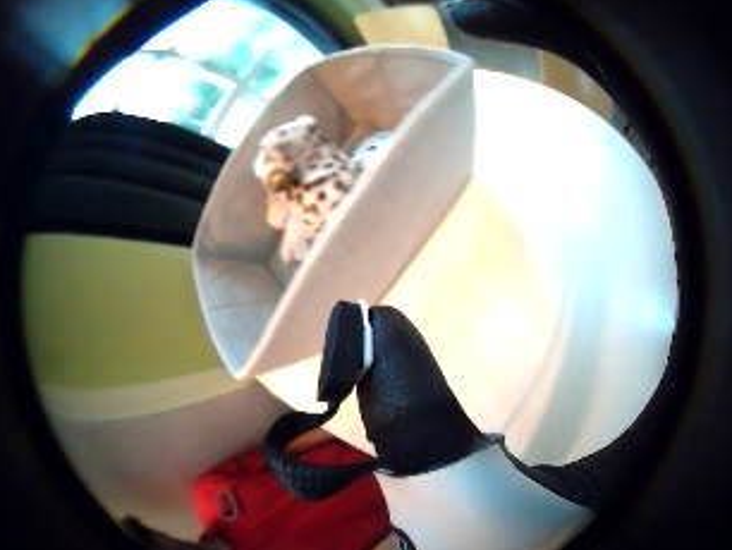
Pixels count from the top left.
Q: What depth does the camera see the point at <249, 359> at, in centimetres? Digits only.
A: 14
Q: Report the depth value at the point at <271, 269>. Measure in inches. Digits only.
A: 13
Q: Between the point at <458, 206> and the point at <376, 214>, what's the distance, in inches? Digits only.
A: 7
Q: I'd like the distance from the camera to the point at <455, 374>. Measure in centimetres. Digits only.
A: 23
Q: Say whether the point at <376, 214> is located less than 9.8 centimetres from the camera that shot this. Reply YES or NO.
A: NO.
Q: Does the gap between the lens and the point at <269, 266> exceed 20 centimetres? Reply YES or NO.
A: YES.
